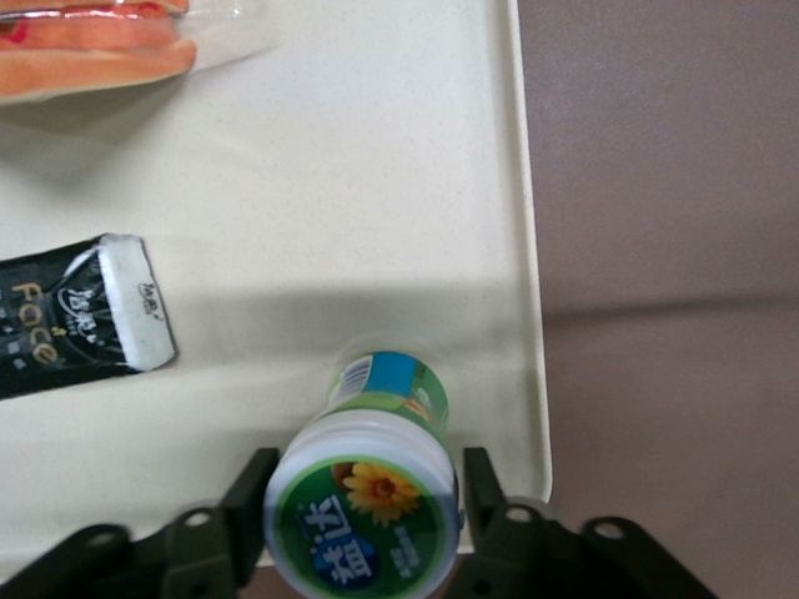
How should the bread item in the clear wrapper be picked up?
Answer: Gently, without squashing it.
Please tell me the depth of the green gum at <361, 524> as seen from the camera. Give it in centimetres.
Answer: 12.6
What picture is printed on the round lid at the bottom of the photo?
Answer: The lid has a yellow-orange flower printed on it.
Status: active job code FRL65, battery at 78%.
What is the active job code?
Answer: FRL65
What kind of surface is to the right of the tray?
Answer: It is a plain brownish surface.
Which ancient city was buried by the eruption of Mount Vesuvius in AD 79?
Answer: Pompeii was buried by the eruption of Mount Vesuvius in AD 79.
